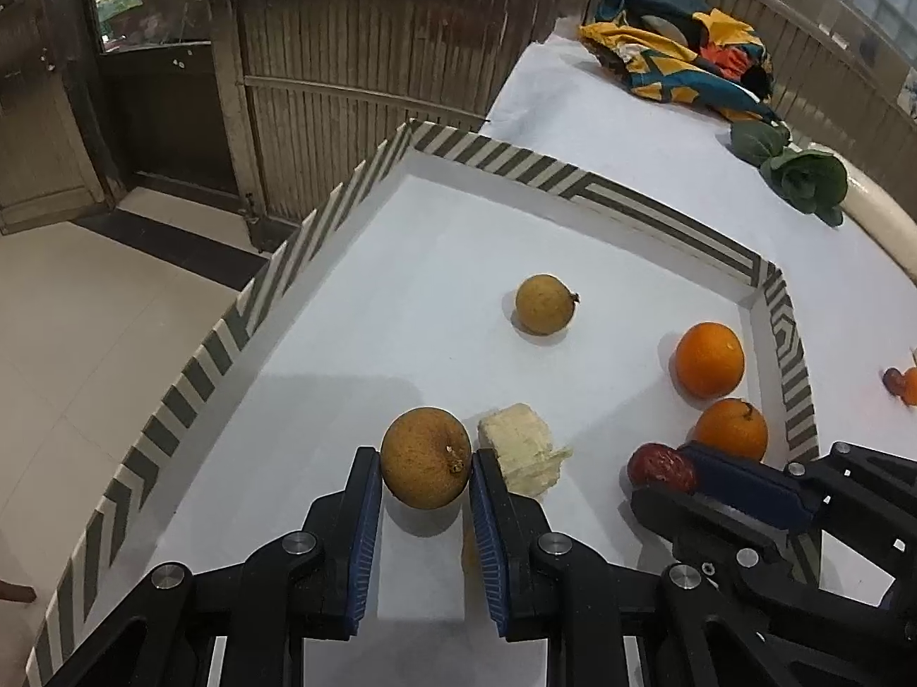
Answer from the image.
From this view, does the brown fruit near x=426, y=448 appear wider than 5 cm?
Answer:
no
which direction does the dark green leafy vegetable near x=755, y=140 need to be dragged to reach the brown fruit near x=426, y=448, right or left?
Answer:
left
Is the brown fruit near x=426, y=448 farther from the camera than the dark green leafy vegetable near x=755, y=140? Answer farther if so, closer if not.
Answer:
closer
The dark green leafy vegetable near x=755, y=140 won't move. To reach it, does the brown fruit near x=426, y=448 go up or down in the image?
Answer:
up
